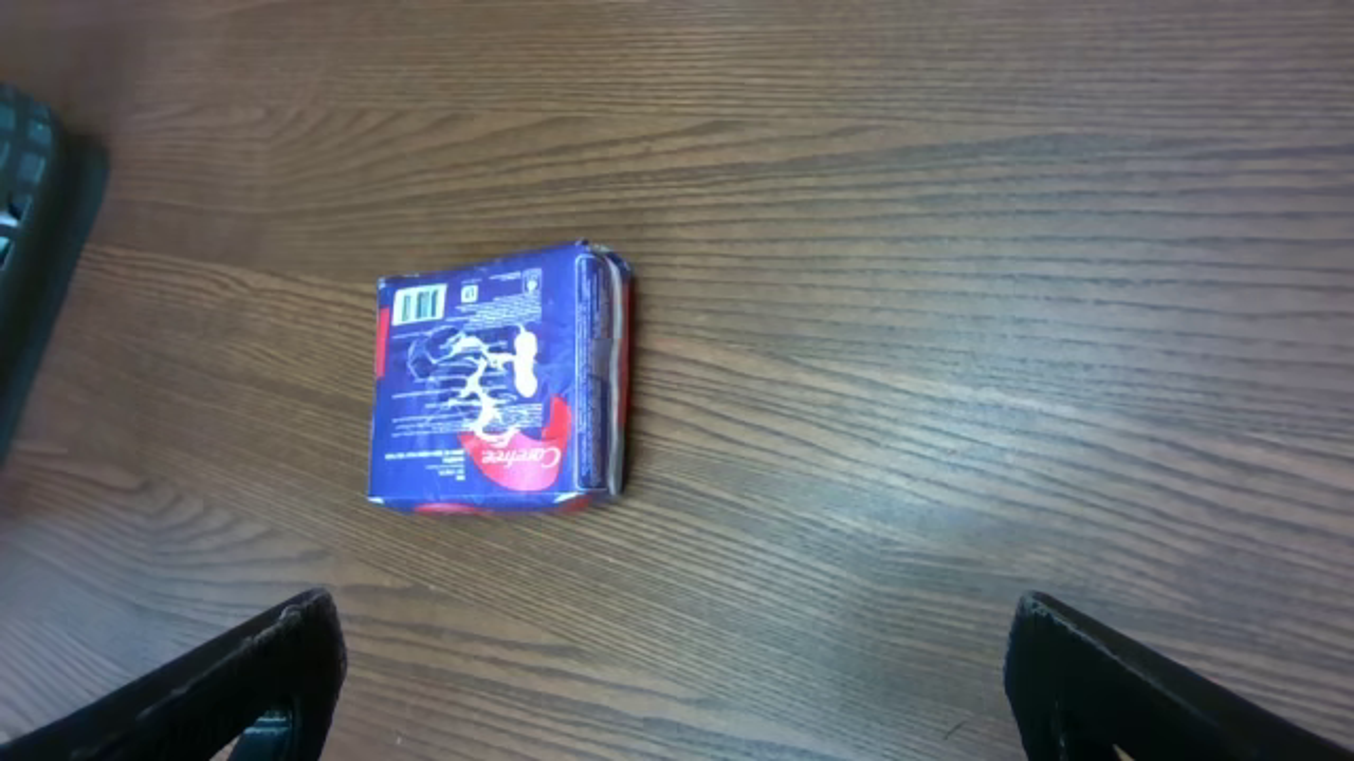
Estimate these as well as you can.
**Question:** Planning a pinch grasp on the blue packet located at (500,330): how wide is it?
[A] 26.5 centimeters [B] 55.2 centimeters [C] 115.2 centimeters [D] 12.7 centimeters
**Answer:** D

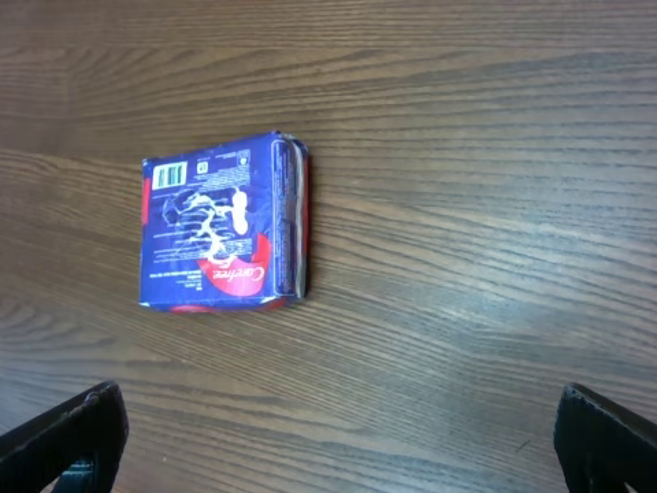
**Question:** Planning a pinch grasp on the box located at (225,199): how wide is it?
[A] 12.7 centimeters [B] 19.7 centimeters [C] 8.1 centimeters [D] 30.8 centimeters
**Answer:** A

